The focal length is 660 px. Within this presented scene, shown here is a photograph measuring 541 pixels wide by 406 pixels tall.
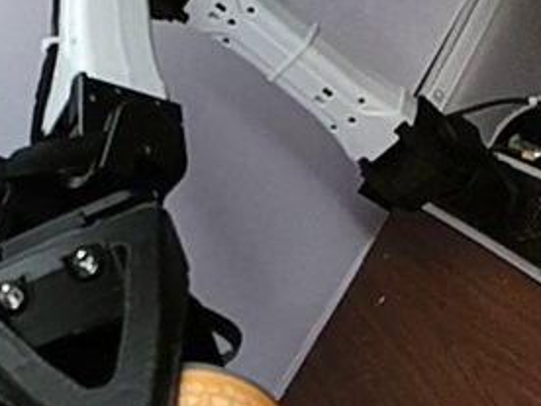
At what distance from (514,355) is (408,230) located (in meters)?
0.22

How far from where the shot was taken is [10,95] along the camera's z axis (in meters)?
0.63

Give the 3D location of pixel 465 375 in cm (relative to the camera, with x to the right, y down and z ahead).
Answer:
(17.5, 14.6, 55.5)

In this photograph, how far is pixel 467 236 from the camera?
63.3cm

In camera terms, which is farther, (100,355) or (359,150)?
(359,150)

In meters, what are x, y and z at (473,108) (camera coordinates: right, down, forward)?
(0.215, -0.104, 0.680)

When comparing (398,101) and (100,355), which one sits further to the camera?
(398,101)

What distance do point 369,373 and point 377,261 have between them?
0.435 feet

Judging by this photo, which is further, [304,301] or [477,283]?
[304,301]

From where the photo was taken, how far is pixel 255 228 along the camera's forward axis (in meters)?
0.77

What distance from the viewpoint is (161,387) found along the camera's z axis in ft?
0.37

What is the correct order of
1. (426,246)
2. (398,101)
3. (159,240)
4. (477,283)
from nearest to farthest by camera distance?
1. (159,240)
2. (398,101)
3. (477,283)
4. (426,246)

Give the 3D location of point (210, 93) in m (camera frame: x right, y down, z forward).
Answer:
(-0.062, -0.118, 0.702)

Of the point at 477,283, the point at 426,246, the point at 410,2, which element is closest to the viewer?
the point at 477,283

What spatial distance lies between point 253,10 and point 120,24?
0.493 ft

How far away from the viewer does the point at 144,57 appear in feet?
1.16

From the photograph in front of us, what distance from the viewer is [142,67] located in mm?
345

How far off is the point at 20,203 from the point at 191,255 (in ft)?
1.62

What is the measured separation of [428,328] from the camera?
2.039ft

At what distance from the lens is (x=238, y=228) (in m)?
0.76

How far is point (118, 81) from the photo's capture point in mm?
328

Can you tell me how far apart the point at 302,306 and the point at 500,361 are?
33.0 cm

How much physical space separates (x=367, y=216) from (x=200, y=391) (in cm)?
70.9
